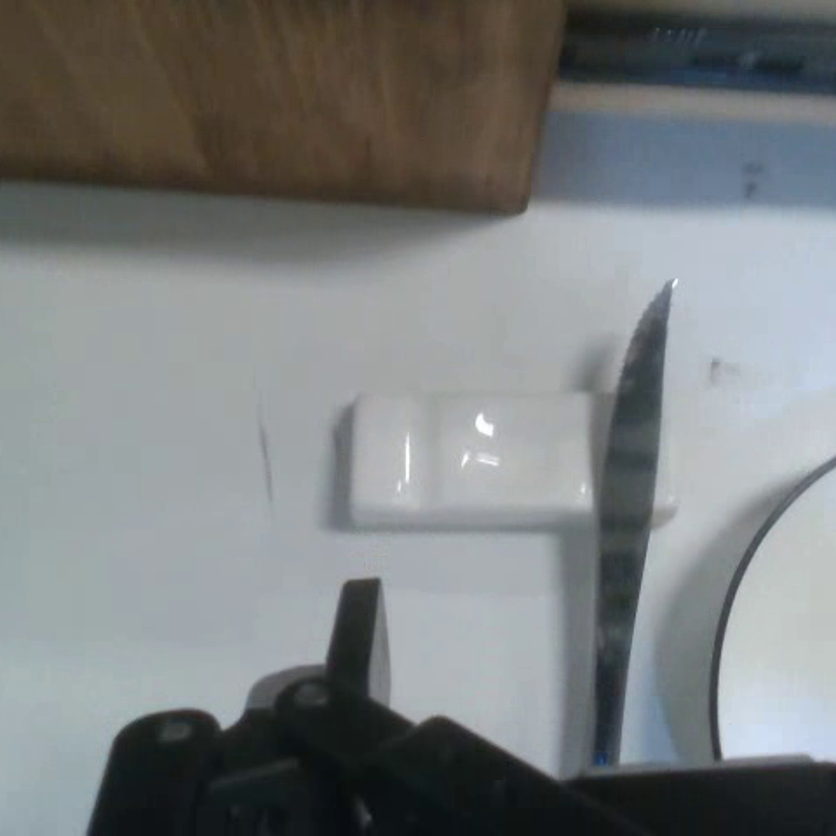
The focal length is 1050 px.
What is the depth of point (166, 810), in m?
0.105
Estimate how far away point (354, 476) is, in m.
0.334
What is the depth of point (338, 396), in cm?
36.2
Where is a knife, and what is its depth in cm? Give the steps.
Location: (624, 525)
Opposite edges: (599, 520), (652, 524)
Size in pixels = √((652 - 599)² + (524 - 520)²) = 53 px
Physical size ≈ 1.7 cm
Distance = focal length × physical size / size in pixels = 1050 × 1.7 / 53 = 33.7 cm
